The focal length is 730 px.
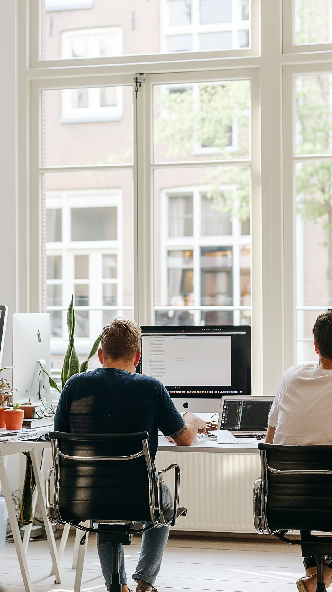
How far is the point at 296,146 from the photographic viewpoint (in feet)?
14.4

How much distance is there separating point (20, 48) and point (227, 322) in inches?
85.9

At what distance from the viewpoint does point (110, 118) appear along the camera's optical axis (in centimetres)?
466

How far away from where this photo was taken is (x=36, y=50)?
475 cm

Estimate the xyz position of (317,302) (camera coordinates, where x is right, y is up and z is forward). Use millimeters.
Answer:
(905, -37, 4379)

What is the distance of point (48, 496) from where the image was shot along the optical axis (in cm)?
290

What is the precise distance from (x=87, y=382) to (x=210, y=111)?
2.33m

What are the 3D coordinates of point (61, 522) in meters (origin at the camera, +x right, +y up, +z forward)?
(-0.40, -0.87, 2.77)

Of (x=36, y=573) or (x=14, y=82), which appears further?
(x=14, y=82)

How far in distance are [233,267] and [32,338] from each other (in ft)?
4.76

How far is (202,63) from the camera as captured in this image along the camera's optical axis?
4469mm

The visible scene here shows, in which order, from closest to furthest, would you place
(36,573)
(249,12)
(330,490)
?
1. (330,490)
2. (36,573)
3. (249,12)

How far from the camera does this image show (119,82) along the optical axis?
461 cm

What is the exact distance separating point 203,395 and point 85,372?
86cm

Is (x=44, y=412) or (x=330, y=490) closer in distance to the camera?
(x=330, y=490)

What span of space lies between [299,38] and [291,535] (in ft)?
9.45

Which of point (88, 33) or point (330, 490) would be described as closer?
point (330, 490)

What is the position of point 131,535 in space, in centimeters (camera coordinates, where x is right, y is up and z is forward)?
(-14, -96, 291)

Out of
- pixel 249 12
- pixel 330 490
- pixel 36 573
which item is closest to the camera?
pixel 330 490

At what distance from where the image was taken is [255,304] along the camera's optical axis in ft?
14.6

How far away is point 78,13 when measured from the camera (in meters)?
4.72

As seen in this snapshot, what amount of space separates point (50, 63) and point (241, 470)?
2786 mm

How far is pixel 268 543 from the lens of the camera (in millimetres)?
4114
